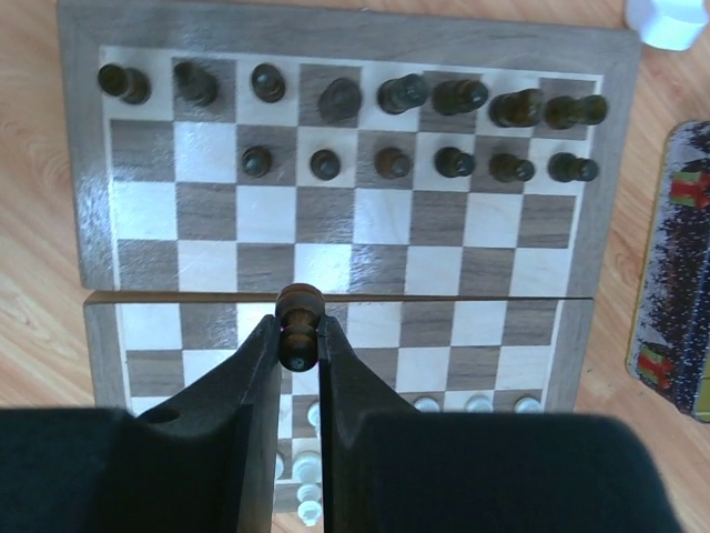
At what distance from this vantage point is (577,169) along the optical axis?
9.48 inches

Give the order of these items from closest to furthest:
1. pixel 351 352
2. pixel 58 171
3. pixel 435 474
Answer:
pixel 435 474
pixel 351 352
pixel 58 171

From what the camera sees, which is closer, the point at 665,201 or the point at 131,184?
the point at 131,184

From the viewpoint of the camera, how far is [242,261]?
251 mm

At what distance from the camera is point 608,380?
1.107 feet

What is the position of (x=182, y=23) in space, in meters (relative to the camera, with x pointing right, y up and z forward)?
(-0.081, 0.114, 0.217)

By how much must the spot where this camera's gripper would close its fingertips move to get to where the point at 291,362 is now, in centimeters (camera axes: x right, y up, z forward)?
(0.0, -0.7, -2.1)

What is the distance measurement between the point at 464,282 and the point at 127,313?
18.7 centimetres

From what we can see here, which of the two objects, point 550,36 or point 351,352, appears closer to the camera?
point 351,352

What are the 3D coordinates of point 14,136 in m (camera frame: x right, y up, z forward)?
(-0.182, 0.070, 0.240)

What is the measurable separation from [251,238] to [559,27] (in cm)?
18.9

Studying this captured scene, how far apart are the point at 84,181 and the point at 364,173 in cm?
14.1

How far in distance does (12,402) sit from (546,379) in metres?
0.329

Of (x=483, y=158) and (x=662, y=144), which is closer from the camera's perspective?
(x=483, y=158)

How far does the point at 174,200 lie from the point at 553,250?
8.19 inches

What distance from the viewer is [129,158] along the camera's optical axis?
0.229 metres

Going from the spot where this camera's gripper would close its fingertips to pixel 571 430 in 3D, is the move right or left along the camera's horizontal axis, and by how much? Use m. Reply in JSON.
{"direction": "right", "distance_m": 0.032}

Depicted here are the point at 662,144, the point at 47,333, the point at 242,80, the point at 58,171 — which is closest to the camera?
the point at 242,80

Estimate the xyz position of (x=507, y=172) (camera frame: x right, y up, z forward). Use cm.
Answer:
(7.5, 4.6, 24.2)

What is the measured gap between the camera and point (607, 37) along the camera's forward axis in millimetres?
249

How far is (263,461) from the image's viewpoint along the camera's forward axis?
0.303 ft

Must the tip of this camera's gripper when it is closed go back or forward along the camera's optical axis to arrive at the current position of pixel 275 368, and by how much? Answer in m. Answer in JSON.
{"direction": "back", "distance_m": 0.036}

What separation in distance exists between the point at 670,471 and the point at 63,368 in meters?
0.429

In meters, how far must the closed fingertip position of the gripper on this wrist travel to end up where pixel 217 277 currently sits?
0.119

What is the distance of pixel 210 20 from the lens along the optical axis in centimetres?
21.9

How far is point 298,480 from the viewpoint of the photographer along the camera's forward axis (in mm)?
293

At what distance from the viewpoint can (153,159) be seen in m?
0.231
